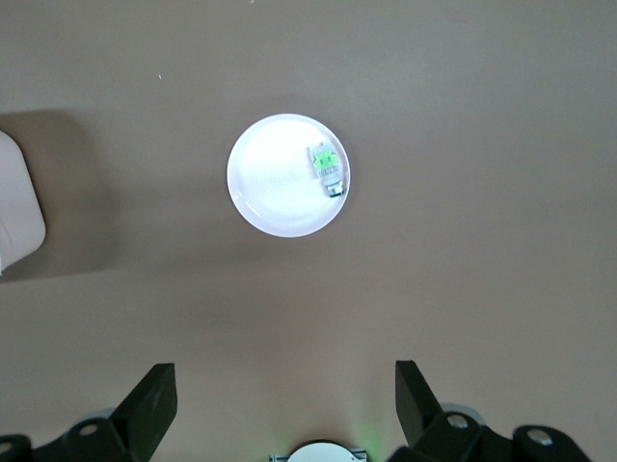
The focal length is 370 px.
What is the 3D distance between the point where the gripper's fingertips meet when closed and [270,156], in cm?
43.7

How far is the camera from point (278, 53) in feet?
1.730

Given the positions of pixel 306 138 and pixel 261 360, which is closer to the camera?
pixel 306 138

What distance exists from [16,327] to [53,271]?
0.129 m

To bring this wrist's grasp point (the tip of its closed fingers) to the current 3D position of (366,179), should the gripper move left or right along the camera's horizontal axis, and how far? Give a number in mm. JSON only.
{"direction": "right", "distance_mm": 98}

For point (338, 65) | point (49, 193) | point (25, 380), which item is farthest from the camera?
point (25, 380)

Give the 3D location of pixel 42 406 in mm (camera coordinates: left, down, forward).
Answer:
(489, 318, 675)

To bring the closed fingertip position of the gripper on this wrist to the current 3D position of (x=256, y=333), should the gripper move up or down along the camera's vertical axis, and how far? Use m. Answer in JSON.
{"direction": "down", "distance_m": 0.115}

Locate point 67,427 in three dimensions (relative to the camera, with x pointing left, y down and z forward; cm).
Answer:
(45.1, 36.4, 68.8)

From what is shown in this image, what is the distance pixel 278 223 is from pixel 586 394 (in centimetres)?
65.4

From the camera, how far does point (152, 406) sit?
12.6 centimetres

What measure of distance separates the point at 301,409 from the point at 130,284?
1.237 ft

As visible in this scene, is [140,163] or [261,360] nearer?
[140,163]

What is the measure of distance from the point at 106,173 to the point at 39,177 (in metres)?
0.105

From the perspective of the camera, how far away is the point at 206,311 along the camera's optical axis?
630mm

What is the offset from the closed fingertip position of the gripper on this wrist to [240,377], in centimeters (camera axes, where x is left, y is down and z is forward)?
(11.5, 20.1, 50.2)

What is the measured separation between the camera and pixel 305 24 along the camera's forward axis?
51.8 centimetres

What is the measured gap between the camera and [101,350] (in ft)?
2.122

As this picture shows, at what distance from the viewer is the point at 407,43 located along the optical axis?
0.526 meters

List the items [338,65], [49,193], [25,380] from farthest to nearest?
[25,380] > [49,193] > [338,65]

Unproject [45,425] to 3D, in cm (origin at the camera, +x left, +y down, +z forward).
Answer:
(49.1, 35.9, 68.6)

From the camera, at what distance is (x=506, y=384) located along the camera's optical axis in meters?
0.679

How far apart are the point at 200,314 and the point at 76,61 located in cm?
42.4

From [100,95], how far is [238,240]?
0.955 feet

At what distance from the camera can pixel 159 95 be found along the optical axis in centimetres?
54.0

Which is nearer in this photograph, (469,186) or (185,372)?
(469,186)

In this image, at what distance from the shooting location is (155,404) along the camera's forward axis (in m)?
0.129
